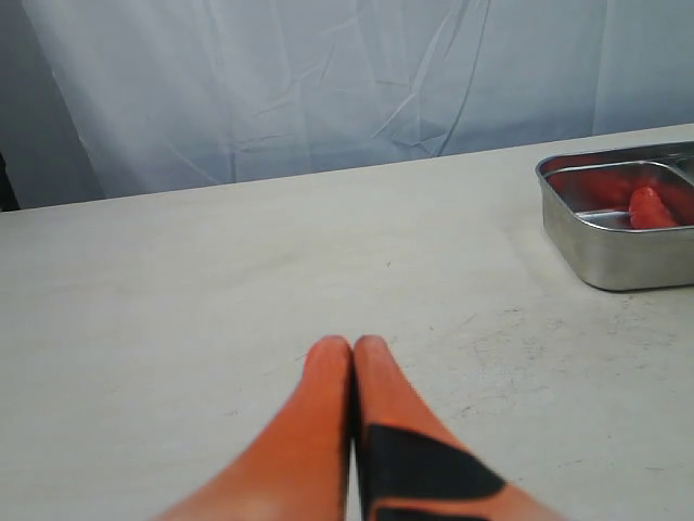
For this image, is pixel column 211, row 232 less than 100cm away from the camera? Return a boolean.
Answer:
True
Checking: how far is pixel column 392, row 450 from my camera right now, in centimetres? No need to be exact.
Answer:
7
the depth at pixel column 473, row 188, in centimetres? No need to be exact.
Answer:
63
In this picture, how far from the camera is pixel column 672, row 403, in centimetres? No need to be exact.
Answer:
34
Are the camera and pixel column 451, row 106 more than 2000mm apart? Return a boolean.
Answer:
False
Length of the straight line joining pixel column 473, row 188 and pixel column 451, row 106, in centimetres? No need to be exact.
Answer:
18
